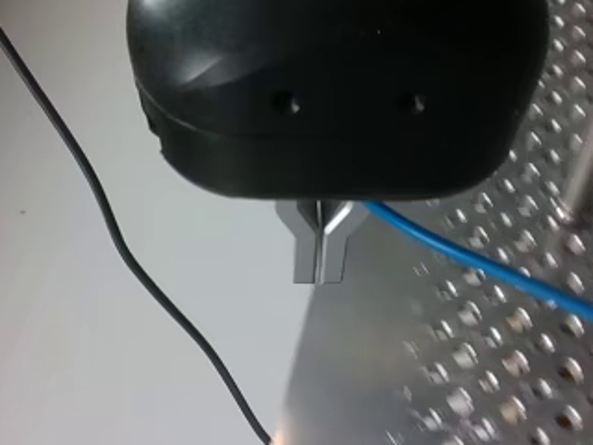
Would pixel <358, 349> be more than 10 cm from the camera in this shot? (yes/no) Yes.
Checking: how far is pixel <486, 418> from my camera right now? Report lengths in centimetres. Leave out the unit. 22.7
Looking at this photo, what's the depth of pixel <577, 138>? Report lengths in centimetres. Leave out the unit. 28.9
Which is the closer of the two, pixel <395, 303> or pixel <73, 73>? pixel <395, 303>
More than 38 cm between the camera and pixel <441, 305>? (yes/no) No.
